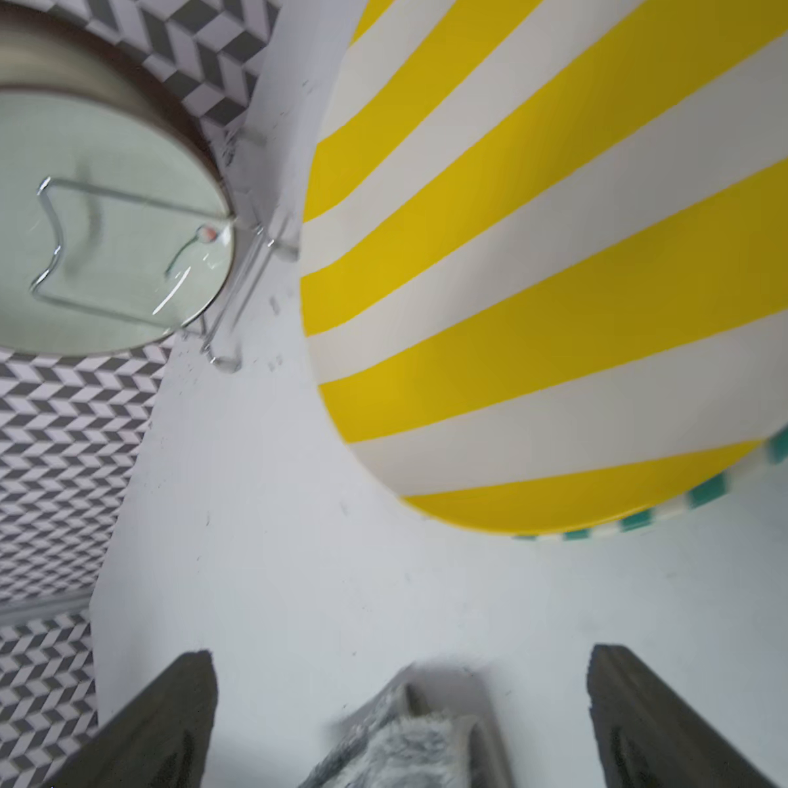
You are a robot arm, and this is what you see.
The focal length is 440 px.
Query: Please find the distance between the pale plate seen at (37,224) and the gripper's fingertips. Roughly is fine.
Result: 25 cm.
Query: would 4.6 cm of forward travel leave the gripper short of the yellow-and-white striped plate seen at (598,274)
(yes/no)
Result: Yes.
Query: Distance between end-effector fingertips and the cloth seen at (398,750)? Roughly is fine.
Result: 12 cm.
